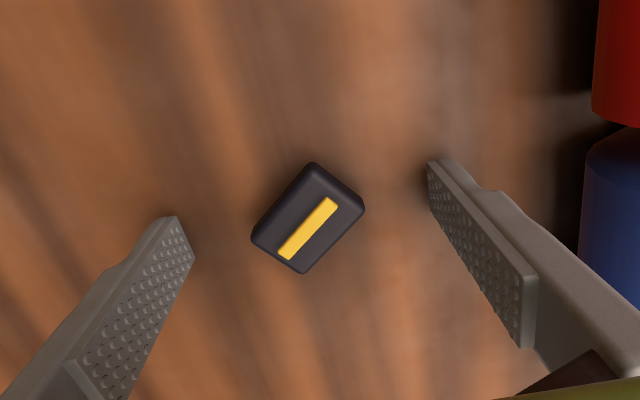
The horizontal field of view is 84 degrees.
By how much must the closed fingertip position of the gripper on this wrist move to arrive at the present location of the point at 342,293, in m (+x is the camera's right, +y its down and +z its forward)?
(0.017, 0.038, 0.018)

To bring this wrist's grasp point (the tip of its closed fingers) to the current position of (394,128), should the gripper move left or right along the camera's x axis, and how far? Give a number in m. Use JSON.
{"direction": "right", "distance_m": 0.034}

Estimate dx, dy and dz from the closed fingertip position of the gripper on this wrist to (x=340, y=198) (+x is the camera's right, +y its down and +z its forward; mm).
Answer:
(14, -5, -15)

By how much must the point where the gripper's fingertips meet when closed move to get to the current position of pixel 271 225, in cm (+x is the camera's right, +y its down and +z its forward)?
(-1.2, 0.5, -1.1)

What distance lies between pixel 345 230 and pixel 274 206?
0.028m

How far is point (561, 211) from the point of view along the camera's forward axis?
0.149m

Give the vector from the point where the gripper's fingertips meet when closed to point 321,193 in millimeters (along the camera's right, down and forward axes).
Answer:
(7, -7, -16)

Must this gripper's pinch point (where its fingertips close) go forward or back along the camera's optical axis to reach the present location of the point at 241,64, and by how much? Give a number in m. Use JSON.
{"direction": "back", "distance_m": 0.024}

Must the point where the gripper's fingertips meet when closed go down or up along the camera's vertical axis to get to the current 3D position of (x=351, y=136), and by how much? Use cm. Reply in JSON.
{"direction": "up", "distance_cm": 2.9}

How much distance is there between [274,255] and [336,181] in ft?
0.125

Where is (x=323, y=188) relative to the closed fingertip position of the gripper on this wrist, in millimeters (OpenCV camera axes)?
(8, -9, -17)

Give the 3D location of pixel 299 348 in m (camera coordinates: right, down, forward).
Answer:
(-0.010, 0.074, 0.178)

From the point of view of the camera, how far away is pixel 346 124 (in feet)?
0.431

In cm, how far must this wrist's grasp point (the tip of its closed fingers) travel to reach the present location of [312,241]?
1.4

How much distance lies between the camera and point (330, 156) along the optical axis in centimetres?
13.6

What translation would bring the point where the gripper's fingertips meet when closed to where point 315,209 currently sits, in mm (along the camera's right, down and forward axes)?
(5, -1, -16)

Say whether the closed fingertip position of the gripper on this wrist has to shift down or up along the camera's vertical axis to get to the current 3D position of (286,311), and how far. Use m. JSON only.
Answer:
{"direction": "down", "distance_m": 0.047}

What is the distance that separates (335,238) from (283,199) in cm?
2.5

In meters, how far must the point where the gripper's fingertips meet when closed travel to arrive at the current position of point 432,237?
0.056

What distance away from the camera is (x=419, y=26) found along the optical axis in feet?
0.388
